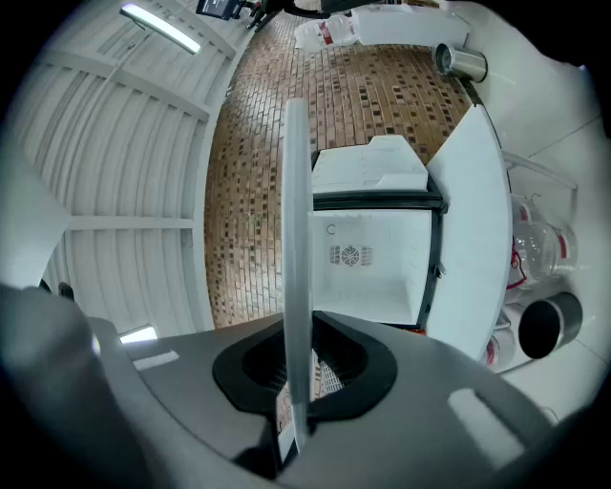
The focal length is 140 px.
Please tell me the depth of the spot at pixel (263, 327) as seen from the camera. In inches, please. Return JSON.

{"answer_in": 3.1}

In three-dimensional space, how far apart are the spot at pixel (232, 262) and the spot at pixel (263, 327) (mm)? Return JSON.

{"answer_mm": 1248}

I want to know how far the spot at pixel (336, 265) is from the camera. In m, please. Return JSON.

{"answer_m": 0.680}

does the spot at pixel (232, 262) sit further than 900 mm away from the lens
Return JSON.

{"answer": true}

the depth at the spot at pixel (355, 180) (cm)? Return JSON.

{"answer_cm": 41.6}

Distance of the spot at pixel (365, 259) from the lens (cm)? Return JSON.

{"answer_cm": 62.4}

